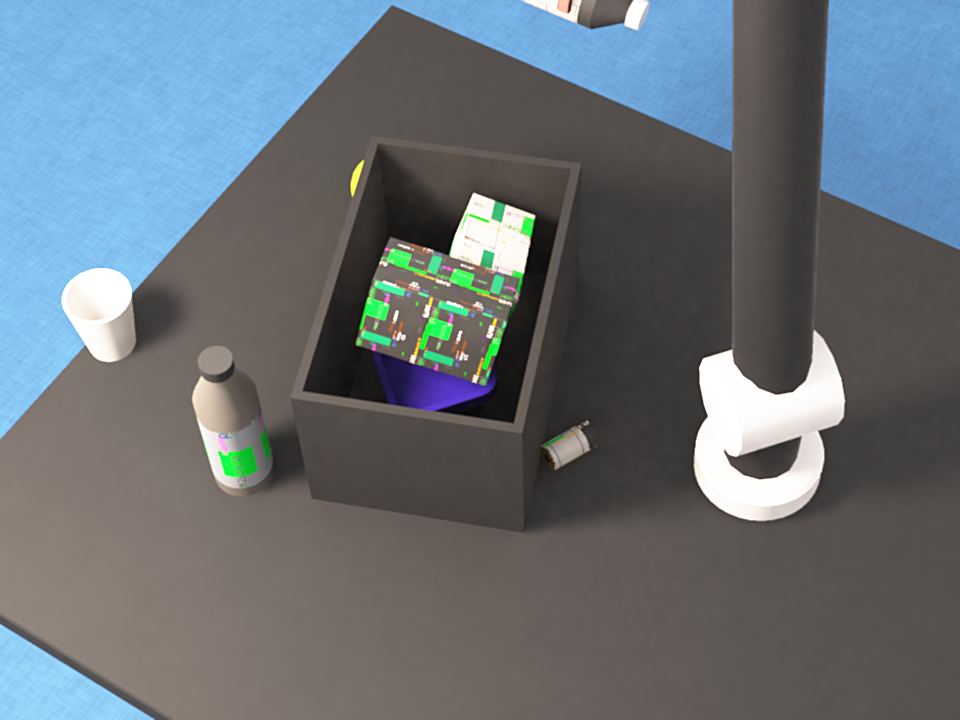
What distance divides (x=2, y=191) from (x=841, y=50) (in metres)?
1.370

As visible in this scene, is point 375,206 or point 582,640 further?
point 375,206

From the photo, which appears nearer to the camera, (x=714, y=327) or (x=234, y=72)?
(x=714, y=327)

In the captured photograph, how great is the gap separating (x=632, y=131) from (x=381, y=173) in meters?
0.325

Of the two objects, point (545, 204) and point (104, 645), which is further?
point (545, 204)

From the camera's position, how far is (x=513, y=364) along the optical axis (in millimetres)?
1729

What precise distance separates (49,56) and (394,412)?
169.7cm

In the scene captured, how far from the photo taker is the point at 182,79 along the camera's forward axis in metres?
2.934

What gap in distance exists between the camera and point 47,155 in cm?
284.9

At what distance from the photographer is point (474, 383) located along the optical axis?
5.393ft

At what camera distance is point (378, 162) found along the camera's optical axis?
1.689m

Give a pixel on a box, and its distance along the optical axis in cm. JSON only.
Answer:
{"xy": [437, 311], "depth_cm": 153.7}

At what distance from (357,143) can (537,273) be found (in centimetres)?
26.1

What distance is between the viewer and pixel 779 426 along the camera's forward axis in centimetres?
151.9

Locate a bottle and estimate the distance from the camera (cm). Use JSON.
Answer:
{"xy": [232, 424], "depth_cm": 155.8}

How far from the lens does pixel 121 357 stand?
1749 millimetres

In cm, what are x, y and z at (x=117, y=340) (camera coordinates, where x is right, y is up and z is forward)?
(-34.9, 1.9, 171.9)

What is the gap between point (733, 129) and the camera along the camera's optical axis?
135.5 cm

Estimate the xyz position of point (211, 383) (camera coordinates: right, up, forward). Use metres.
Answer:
(-0.230, -0.020, 1.532)
